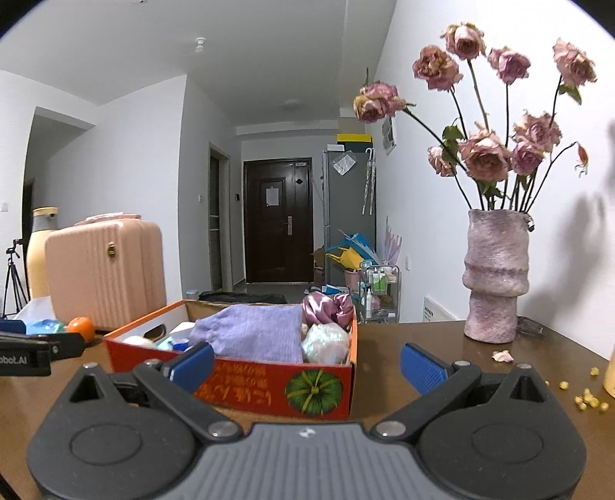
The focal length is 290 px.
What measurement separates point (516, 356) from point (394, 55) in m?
2.123

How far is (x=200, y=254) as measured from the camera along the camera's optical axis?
3.214m

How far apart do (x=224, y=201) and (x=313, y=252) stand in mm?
1692

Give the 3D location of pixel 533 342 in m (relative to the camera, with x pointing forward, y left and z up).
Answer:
(0.411, -0.429, -0.123)

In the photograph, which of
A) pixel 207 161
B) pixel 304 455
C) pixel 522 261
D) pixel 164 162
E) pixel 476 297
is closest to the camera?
pixel 304 455

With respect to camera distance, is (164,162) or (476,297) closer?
(476,297)

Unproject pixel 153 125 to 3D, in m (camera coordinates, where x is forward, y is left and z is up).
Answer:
(2.404, 1.653, 1.619)

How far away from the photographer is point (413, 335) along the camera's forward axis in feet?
1.682

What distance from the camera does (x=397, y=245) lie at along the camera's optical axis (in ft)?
6.748

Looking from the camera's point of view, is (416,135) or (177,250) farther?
(177,250)

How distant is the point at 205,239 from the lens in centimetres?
330.6

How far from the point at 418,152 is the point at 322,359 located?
1.506 meters

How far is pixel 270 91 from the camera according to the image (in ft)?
9.994

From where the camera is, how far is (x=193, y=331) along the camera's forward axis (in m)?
0.324

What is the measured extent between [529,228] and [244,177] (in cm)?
478.6

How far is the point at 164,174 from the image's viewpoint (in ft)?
8.203

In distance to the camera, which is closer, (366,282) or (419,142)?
(419,142)

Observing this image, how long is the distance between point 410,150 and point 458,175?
719 mm

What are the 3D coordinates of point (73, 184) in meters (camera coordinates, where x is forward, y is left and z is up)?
(2.523, 2.937, 1.170)

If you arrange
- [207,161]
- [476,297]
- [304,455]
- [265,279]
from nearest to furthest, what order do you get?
[304,455] < [476,297] < [207,161] < [265,279]

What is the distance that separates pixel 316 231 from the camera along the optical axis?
4.742 m

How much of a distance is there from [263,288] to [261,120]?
2.750 metres

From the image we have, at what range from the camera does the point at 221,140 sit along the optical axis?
3.617 metres
